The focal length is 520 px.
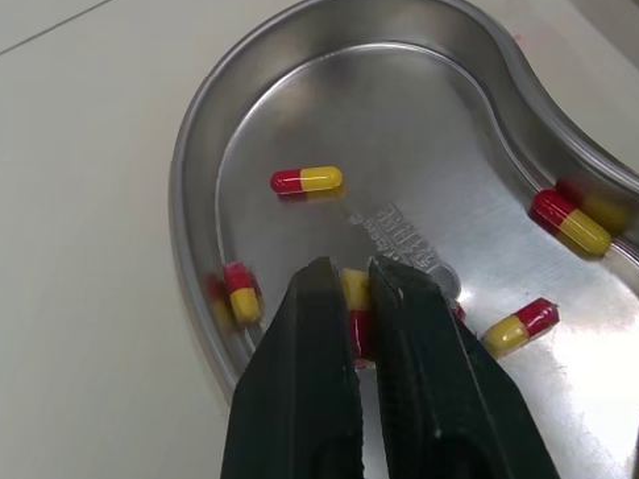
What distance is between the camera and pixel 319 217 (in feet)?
0.534

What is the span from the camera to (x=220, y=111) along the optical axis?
17.8cm

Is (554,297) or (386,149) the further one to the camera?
(386,149)

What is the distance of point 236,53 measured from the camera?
17.8 cm

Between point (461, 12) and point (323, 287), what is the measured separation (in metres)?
0.119

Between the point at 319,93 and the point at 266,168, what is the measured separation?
3.4 cm

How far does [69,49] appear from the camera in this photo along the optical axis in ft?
0.774

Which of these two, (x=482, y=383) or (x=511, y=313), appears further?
(x=511, y=313)

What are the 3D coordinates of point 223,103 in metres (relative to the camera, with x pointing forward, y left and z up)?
(0.178, 0.033, 0.047)

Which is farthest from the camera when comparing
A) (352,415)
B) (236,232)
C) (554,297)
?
(236,232)

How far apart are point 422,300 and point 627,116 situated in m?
0.124

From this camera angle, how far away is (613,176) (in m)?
0.128

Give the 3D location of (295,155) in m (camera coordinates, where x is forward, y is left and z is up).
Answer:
(0.174, 0.008, 0.028)

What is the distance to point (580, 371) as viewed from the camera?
0.420 ft

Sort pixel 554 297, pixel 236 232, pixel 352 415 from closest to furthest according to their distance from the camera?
pixel 352 415 < pixel 554 297 < pixel 236 232

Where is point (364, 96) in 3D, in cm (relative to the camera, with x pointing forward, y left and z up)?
(17.6, -1.5, 4.8)

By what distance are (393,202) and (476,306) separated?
4.0 centimetres

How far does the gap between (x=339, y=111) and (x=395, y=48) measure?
0.099 ft

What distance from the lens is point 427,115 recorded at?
16.7 cm

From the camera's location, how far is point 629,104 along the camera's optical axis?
162 mm

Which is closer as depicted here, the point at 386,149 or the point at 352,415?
the point at 352,415

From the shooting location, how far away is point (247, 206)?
16.9 centimetres

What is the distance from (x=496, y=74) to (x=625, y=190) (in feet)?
0.173
